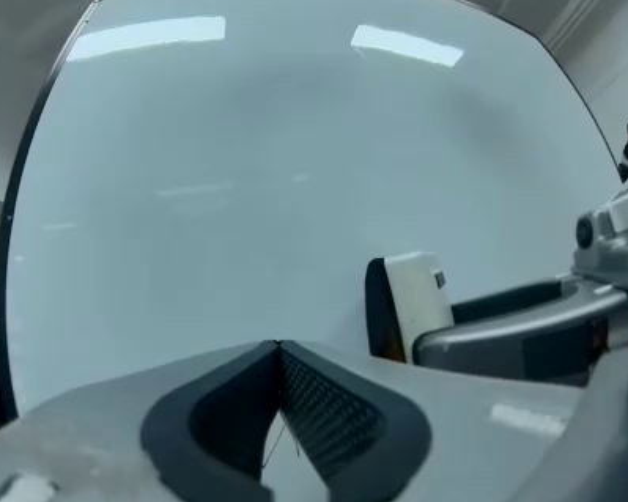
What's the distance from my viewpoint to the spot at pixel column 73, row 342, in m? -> 0.120 m
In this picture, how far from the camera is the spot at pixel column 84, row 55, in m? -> 0.140 m
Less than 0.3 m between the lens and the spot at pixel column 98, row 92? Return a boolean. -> true
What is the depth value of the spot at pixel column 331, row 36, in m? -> 0.206 m
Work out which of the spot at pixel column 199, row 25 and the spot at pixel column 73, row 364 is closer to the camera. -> the spot at pixel column 73, row 364
